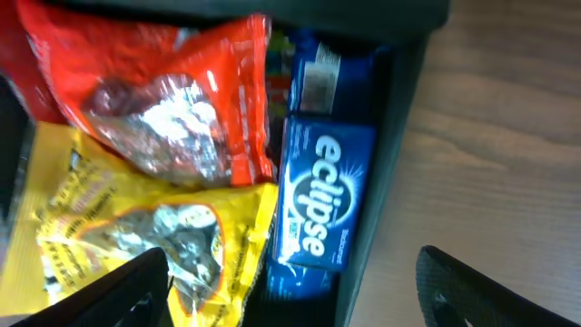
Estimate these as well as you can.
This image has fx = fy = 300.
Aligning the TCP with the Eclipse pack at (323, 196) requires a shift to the right.
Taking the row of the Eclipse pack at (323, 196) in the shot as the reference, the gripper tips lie below it.
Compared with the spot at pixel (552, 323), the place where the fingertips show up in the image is higher.
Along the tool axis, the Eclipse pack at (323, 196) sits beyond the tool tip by 2 inches.
